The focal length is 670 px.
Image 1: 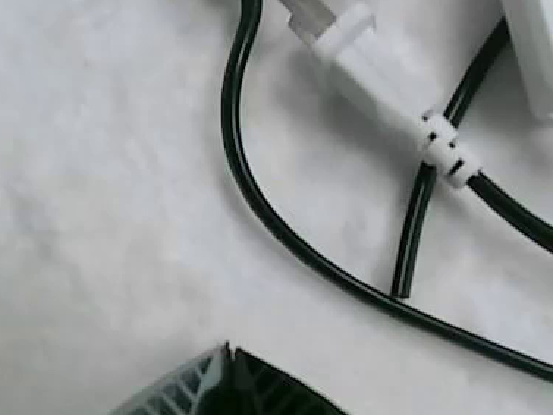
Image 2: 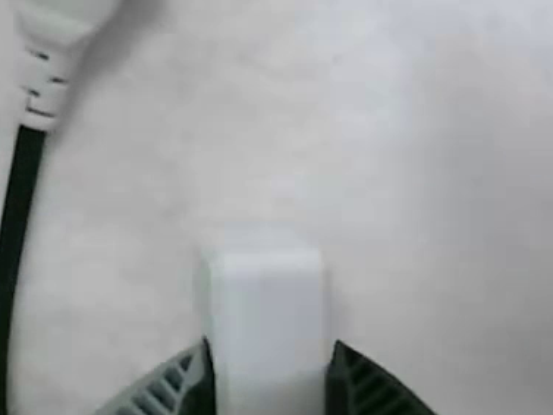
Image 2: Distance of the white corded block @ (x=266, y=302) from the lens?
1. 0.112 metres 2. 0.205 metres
1
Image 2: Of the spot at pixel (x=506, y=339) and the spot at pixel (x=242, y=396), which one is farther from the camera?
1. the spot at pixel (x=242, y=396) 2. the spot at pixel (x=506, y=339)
2
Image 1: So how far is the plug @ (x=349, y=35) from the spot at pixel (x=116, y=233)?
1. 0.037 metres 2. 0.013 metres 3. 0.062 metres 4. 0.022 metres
3
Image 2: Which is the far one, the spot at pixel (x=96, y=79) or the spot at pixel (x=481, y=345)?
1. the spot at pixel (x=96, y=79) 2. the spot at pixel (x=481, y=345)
2
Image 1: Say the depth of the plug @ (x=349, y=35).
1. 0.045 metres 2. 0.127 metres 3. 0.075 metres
2
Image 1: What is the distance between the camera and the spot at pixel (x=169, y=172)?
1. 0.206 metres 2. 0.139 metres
2
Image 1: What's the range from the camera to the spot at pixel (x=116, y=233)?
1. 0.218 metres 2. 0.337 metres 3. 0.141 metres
3
